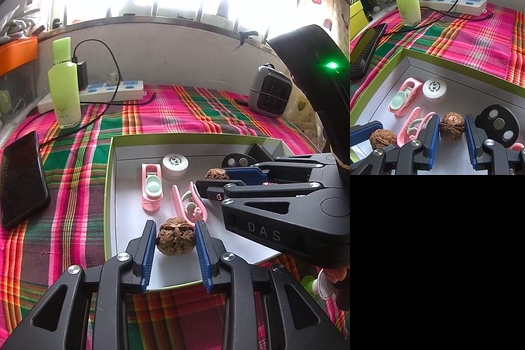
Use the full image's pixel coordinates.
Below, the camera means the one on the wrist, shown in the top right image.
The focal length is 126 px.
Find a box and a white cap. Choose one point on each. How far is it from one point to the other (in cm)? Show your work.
Box: at (472, 71), depth: about 12.8 cm
White cap: at (434, 90), depth: about 13.3 cm
Offset in the image plane: about 4.4 cm
Depth offset = 13.3 - 12.8 = 0.5 cm
Straight-line distance = sqrt(offset in the image plane^2 + depth offset^2) = sqrt(4.4^2 + 0.5^2) = 4.4 cm
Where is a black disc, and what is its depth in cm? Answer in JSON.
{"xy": [498, 126], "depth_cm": 10.1}
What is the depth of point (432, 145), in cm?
7.8
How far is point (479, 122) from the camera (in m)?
0.119
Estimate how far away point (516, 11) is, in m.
0.283
